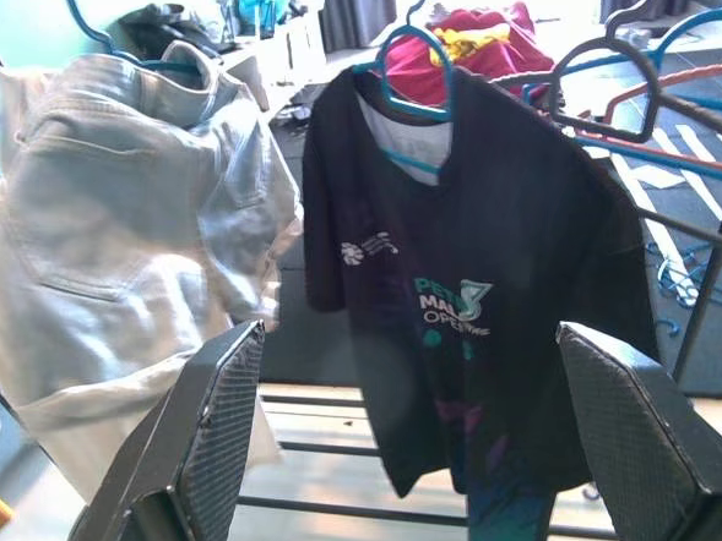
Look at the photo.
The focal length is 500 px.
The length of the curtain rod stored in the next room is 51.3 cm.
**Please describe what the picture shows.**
The picture shows a dark printed T-shirt and a pale garment with pockets hanging on hangers in a bright room, with two dark gripper fingers in the foreground.

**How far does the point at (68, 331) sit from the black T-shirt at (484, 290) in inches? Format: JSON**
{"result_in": 13.7}

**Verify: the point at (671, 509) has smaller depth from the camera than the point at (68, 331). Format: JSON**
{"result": true}

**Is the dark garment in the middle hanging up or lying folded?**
Hanging up

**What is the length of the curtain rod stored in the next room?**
51.3 cm

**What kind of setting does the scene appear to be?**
An indoor room

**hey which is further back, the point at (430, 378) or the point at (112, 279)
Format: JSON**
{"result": "point at (430, 378)"}

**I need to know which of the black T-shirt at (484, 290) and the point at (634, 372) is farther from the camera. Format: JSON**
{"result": "black T-shirt at (484, 290)"}

